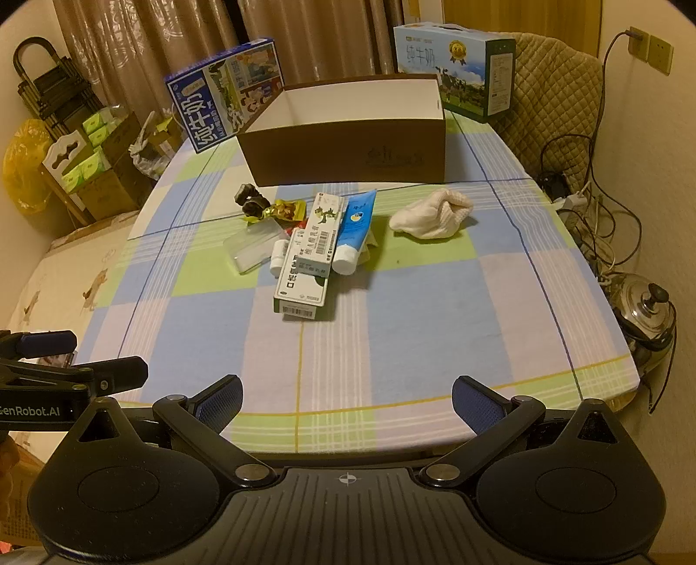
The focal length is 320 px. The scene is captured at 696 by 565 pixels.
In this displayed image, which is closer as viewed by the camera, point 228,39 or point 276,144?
point 276,144

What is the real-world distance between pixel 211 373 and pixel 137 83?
6.334ft

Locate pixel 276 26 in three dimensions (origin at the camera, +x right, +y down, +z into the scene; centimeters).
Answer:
(-35.6, -137.0, 116.4)

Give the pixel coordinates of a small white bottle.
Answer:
(277, 259)

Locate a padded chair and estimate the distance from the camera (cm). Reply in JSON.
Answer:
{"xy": [553, 100], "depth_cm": 65.9}

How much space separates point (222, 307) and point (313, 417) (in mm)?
202

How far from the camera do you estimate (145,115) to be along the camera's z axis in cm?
142.1

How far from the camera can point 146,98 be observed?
53.45 inches

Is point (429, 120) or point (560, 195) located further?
point (560, 195)

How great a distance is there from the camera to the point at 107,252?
103.3 centimetres

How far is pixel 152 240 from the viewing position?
0.542 metres

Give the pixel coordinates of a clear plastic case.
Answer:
(252, 250)

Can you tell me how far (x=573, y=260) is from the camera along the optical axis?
367 mm

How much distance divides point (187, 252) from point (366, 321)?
33.7 cm

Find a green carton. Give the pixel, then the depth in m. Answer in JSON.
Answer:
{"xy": [302, 278], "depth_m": 0.372}

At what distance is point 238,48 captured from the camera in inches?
23.29

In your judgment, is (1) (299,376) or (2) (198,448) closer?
(2) (198,448)

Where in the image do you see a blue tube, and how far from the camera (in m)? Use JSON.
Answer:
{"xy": [355, 230], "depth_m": 0.383}

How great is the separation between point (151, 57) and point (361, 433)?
6.609ft

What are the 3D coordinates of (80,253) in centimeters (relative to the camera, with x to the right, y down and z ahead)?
(-120.4, -21.4, 109.0)

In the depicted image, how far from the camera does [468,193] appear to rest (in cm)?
47.5

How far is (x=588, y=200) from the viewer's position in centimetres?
81.7

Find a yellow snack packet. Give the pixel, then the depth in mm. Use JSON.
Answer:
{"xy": [289, 209], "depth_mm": 493}
